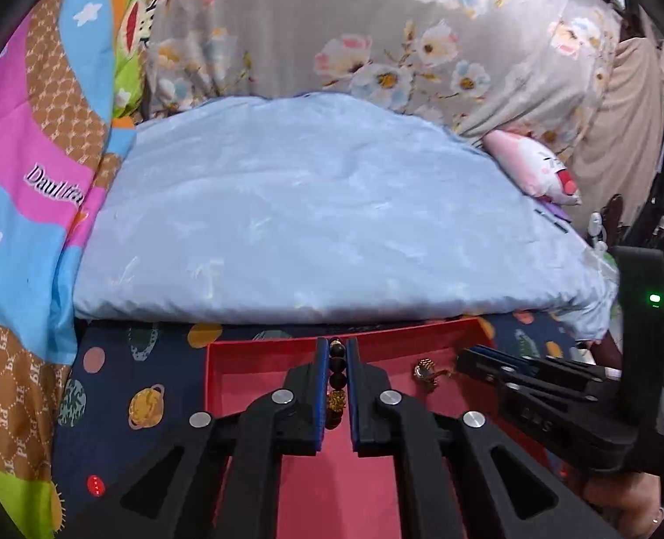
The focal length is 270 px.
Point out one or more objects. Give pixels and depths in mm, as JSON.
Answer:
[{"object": "grey floral cloth", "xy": [381, 45], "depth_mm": 641}, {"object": "pale blue pillow", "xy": [314, 208], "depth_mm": 339}, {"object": "box", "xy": [256, 347], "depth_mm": 184}]

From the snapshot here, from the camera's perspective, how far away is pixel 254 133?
0.536m

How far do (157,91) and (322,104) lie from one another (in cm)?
56.4

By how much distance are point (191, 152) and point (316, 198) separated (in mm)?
273

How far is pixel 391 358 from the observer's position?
237 millimetres

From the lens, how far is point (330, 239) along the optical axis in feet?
0.980

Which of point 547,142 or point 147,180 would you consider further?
point 547,142

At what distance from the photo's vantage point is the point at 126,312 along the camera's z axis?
191 millimetres

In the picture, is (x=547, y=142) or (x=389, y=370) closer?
(x=389, y=370)

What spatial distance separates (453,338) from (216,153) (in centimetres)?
46.6

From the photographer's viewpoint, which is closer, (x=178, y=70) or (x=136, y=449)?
(x=136, y=449)

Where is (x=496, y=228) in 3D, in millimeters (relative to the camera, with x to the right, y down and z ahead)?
(306, -78, 433)

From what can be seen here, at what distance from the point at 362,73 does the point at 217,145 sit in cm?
59.9

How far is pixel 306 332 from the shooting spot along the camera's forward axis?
23.9cm

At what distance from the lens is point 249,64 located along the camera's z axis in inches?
25.75

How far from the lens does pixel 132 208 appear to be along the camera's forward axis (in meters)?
0.270

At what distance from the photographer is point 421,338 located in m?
0.228

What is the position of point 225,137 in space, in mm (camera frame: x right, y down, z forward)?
(-224, -278, 491)
